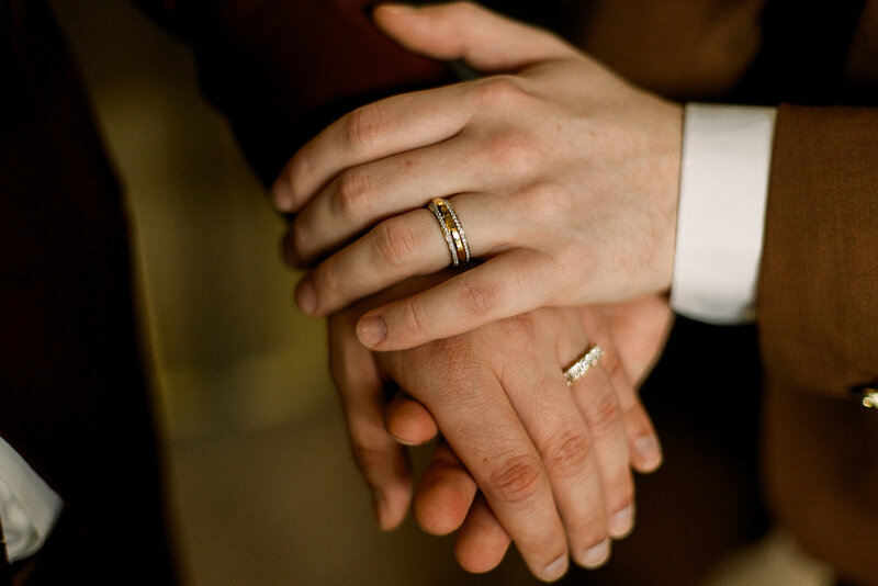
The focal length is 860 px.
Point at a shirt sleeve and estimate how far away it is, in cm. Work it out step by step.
Location: (721, 211)
Opposite edges: (712, 323), (730, 105)
Size in the image = sqrt((730 - 712)**2 + (323 - 105)**2) = 219 px
Actual size ~ 7.4 cm
Depth = focal length * actual size / size in the image = 860 * 7.4 / 219 = 29.1 cm
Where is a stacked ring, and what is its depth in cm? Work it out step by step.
Location: (451, 230)
Opposite edges: (437, 198), (464, 263)
Size in the image = sqrt((464 - 437)**2 + (263 - 198)**2) = 70 px
Actual size ~ 2.2 cm
Depth = focal length * actual size / size in the image = 860 * 2.2 / 70 = 27.0 cm
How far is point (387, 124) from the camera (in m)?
0.270
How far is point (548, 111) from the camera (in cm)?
28.2
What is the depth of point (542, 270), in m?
0.267
